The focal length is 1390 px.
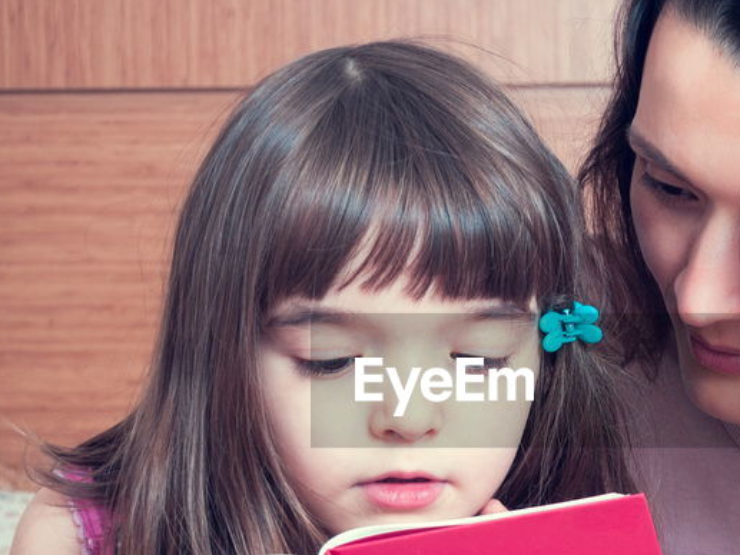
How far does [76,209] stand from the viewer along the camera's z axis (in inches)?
92.5

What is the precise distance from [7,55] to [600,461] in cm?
159

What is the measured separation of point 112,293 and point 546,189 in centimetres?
145

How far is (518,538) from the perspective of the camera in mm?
655

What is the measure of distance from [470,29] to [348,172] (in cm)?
136

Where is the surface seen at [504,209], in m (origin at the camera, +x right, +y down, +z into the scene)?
(0.09, -0.05, 0.95)

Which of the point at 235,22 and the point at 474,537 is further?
the point at 235,22

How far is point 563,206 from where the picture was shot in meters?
1.00

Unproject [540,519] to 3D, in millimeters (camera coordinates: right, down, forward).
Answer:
(80, 115, 646)

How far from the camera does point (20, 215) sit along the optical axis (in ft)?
7.73

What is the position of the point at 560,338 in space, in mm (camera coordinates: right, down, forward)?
(134, 42, 971)

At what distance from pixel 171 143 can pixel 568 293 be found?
1425 millimetres

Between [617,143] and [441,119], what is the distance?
0.66 ft

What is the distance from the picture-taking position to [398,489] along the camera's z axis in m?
0.89

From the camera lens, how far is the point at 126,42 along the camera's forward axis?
2.33 m

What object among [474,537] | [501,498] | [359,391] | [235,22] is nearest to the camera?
[474,537]

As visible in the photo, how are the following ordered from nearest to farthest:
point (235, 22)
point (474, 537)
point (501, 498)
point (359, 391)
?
point (474, 537) → point (359, 391) → point (501, 498) → point (235, 22)

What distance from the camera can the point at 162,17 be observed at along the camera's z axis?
2.32m

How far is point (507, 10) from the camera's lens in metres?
2.23

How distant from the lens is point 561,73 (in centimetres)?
225

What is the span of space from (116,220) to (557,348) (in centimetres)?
146

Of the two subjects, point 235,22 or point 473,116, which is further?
point 235,22
